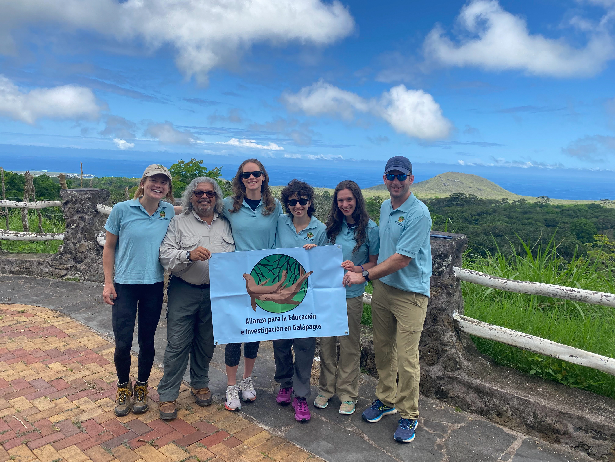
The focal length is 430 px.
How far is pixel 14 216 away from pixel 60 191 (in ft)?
13.4

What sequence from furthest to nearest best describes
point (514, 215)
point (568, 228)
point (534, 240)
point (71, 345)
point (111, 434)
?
point (514, 215) → point (568, 228) → point (534, 240) → point (71, 345) → point (111, 434)

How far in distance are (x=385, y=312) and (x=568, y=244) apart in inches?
192

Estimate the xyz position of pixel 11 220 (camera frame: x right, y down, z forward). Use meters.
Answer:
(-7.24, -0.26, 10.52)

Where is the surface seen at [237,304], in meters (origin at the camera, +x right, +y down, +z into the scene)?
(-0.59, 0.62, 3.66)

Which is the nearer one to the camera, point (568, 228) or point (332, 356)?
point (332, 356)

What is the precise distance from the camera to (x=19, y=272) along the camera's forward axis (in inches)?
314

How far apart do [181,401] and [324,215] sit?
3017 mm

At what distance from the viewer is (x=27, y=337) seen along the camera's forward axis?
5.19 m

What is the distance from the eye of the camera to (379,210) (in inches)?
181

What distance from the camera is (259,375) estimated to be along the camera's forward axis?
4.54m

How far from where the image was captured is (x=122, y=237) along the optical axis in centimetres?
354

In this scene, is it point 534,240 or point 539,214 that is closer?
point 534,240

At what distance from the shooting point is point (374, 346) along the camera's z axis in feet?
13.2

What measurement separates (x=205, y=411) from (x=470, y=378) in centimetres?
242

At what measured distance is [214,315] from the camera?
3.61 metres

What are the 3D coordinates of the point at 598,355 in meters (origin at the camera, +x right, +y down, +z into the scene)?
(2.36, 1.01, 3.49)

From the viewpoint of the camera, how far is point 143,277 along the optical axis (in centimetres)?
349

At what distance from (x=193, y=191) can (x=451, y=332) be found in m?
2.75

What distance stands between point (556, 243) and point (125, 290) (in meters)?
6.26

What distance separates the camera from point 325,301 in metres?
3.69

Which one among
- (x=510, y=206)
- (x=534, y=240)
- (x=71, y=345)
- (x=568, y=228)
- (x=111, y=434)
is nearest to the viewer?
(x=111, y=434)

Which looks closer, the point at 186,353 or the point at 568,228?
the point at 186,353
